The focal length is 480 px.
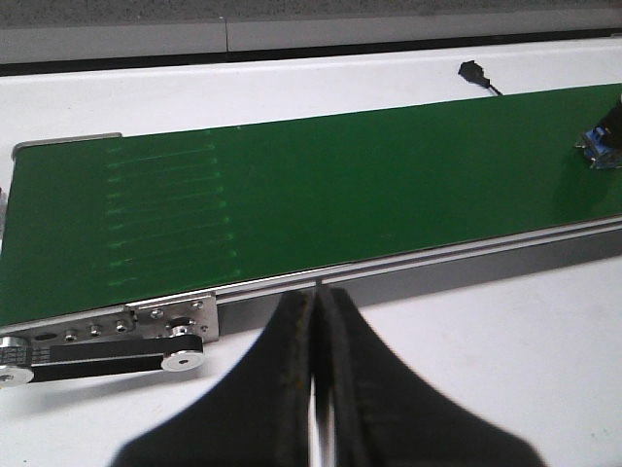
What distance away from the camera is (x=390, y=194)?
366 mm

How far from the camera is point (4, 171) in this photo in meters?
0.435

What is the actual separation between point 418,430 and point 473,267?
36.7 centimetres

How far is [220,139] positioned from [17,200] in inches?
5.89

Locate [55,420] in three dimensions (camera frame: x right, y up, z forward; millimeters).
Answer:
(-166, -135, 312)

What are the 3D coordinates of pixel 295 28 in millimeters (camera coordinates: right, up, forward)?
(-18, 212, 555)

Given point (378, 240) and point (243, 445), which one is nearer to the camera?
point (243, 445)

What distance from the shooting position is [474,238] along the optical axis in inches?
13.61

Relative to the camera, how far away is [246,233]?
33.3 centimetres

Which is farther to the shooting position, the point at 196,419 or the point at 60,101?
the point at 60,101

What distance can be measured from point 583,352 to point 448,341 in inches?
4.17

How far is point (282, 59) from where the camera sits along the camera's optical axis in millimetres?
575

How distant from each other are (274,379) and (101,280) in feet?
0.844

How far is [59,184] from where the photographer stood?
13.59 inches

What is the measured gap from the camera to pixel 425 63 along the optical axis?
1.948 ft

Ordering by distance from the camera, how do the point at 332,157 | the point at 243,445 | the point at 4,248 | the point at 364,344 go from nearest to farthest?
the point at 243,445 < the point at 364,344 < the point at 4,248 < the point at 332,157

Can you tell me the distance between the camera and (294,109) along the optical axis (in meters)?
0.521

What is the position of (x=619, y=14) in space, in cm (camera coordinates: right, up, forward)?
(42.2, 27.1, 65.6)

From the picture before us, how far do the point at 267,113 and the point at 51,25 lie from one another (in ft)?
0.761

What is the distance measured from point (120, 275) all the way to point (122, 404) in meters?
0.090

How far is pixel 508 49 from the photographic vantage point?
63.0 cm

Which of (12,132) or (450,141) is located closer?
(450,141)

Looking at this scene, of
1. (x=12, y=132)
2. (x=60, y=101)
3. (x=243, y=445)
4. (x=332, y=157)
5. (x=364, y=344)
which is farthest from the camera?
(x=60, y=101)
